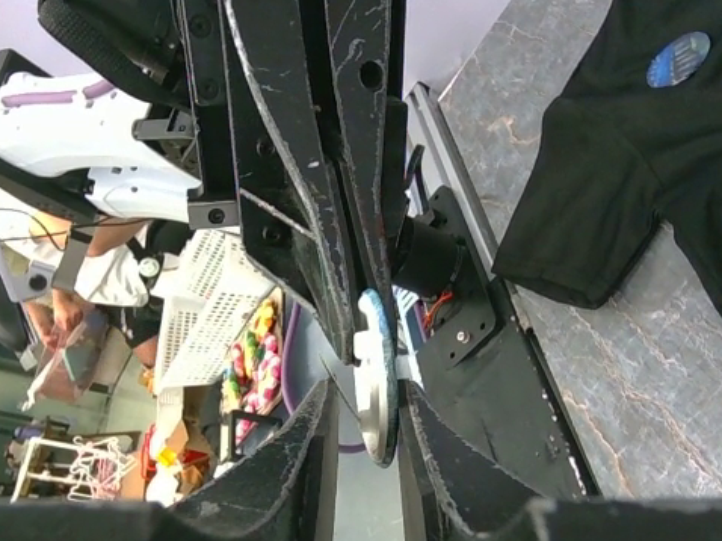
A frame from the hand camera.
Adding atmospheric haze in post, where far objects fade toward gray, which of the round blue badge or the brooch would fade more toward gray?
the round blue badge
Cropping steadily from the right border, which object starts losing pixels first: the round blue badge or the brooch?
the round blue badge
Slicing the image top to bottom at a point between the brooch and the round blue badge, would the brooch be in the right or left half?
left
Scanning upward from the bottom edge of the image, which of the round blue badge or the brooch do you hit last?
the round blue badge
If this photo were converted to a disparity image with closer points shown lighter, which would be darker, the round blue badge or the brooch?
the round blue badge
